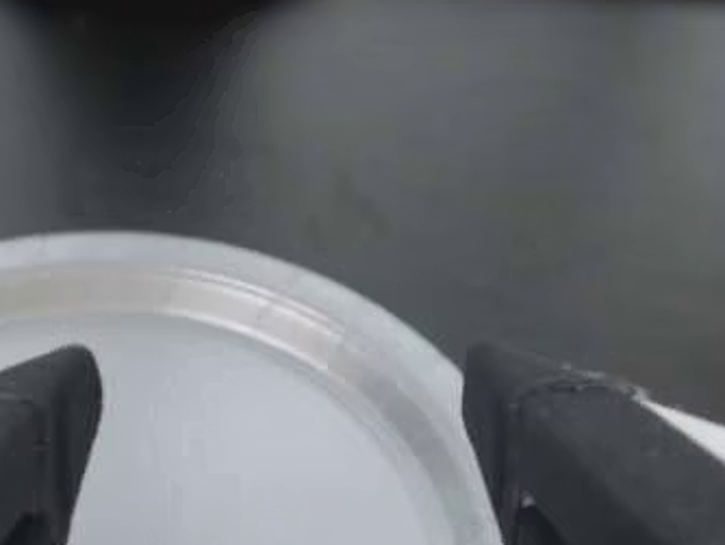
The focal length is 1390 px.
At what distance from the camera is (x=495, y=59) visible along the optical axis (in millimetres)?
614

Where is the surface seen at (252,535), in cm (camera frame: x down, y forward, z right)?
(7.8, 40.9, -3.3)

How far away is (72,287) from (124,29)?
0.170m

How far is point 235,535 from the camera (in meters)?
0.409

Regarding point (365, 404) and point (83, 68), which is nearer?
point (365, 404)

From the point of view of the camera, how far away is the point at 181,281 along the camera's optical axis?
0.469 m

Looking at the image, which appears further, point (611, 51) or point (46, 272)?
point (611, 51)

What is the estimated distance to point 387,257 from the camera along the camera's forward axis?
511 millimetres

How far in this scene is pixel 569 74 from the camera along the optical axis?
0.613m

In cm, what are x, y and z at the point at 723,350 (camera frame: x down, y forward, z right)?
(2.8, 50.0, 12.9)

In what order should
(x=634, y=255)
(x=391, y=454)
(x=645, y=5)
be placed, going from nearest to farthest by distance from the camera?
(x=391, y=454)
(x=634, y=255)
(x=645, y=5)

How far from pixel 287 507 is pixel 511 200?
0.179 metres

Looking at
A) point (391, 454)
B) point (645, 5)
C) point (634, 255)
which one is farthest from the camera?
point (645, 5)

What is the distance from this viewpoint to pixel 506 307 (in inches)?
19.72

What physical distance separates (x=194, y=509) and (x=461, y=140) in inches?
8.61

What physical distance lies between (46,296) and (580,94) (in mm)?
260

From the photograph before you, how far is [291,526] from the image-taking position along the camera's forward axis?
41.4cm

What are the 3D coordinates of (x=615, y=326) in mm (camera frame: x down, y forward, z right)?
(20, 501, 90)

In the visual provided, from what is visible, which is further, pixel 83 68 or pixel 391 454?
pixel 83 68

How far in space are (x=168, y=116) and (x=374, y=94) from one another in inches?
3.49

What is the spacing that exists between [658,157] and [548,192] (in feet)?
0.191

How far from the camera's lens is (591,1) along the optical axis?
2.165 feet

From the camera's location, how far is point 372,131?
22.20 inches
